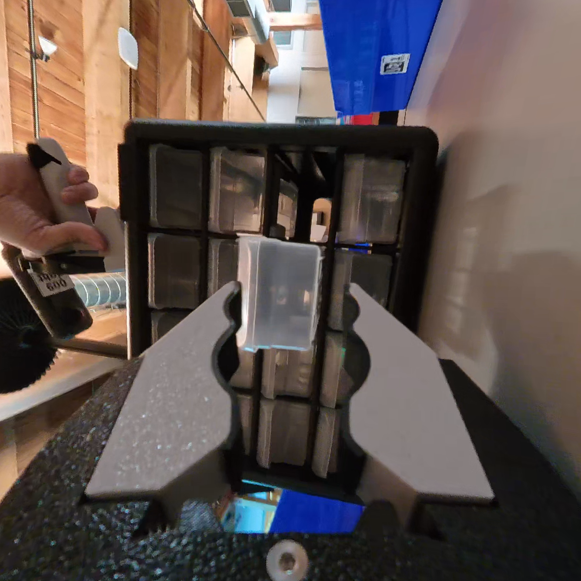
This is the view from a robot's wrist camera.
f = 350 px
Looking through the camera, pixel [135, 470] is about 63 millimetres away.
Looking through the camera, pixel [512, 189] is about 113 millimetres away.
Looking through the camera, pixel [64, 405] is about 3361 millimetres away.
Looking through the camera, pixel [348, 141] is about 225 millimetres away.
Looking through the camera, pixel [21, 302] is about 1197 millimetres away.
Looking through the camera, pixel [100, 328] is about 3031 millimetres away.
